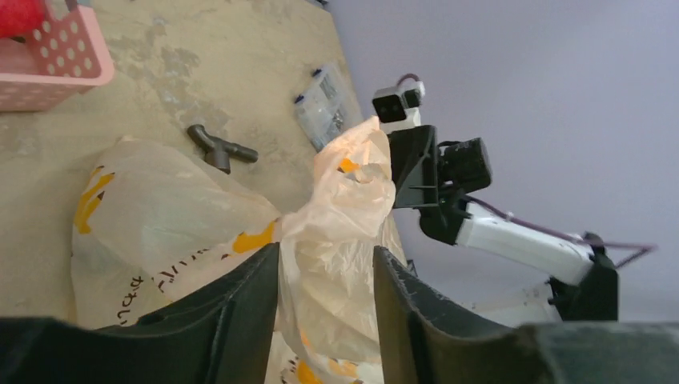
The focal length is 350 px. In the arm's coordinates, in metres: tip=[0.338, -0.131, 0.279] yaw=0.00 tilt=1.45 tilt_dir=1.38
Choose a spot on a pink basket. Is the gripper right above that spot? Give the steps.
Pink basket: at (53, 67)
Where the gripper would land: (301, 257)
Error right in the picture ≈ -0.081 m
Error up in the picture ≈ 0.184 m
Picture right, in the arm's axes = (cos(yaw), sin(yaw)) = (cos(0.00), sin(0.00)) = (1.000, 0.000)
Picture up, in the arm's axes = (-sin(yaw), cos(yaw)) = (0.000, 1.000)
Move = error right × picture right + error up × picture up = -0.081 × (1.000, 0.000) + 0.184 × (0.000, 1.000) = (-0.081, 0.184) m
Target = tip + move = (0.338, -0.131) + (-0.081, 0.184) = (0.257, 0.053) m
Length of the move = √((-0.081)² + 0.184²) = 0.201 m
Lined up (within 0.02 m)? 0.201 ≥ 0.02, so no
